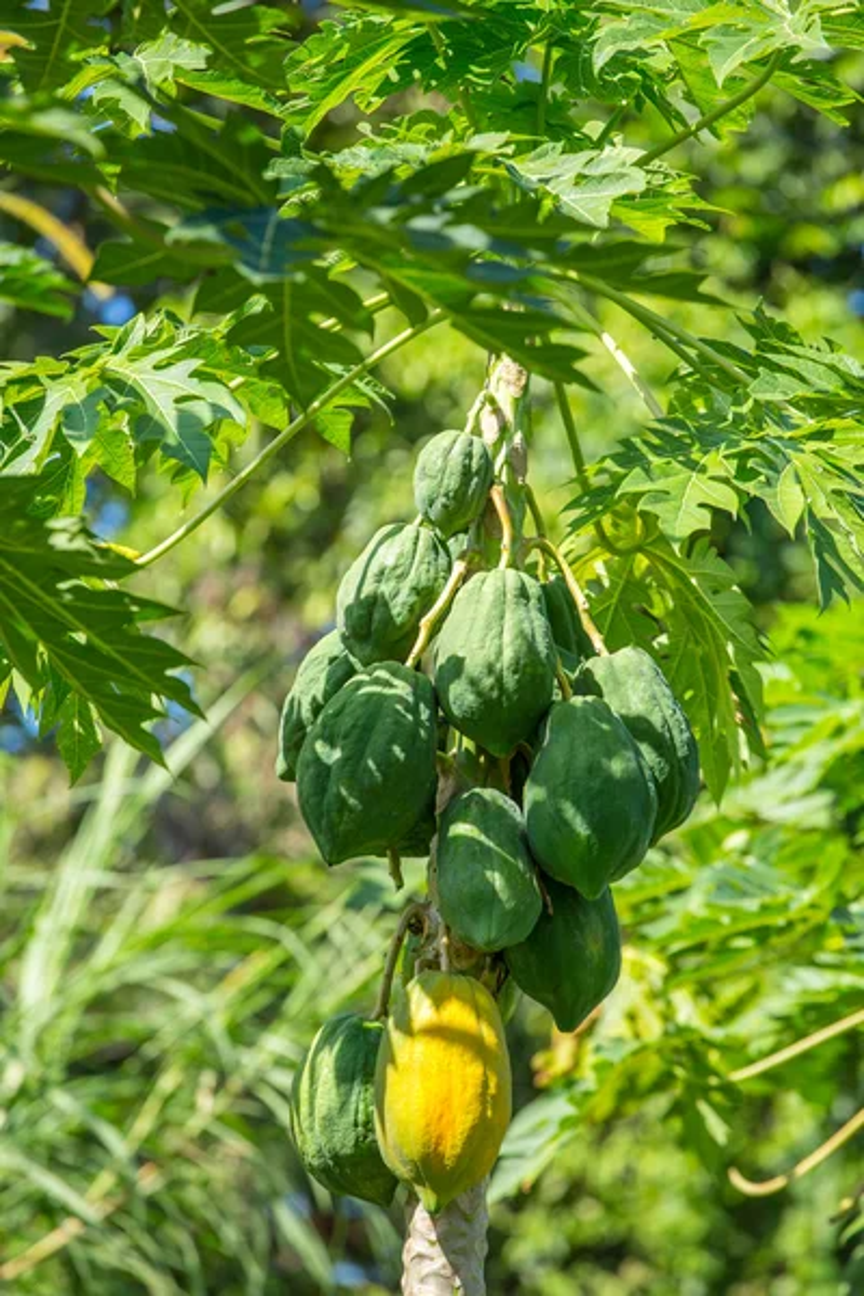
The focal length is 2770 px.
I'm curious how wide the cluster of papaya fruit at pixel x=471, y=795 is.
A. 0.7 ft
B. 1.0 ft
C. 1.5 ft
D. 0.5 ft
B
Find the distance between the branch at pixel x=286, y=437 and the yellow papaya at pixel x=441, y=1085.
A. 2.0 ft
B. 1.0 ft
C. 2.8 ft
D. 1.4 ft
A
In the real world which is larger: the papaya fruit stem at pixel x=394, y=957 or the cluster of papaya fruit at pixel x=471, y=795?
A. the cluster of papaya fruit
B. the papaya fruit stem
A
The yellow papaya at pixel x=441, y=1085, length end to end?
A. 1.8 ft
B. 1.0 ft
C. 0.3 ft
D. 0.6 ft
D
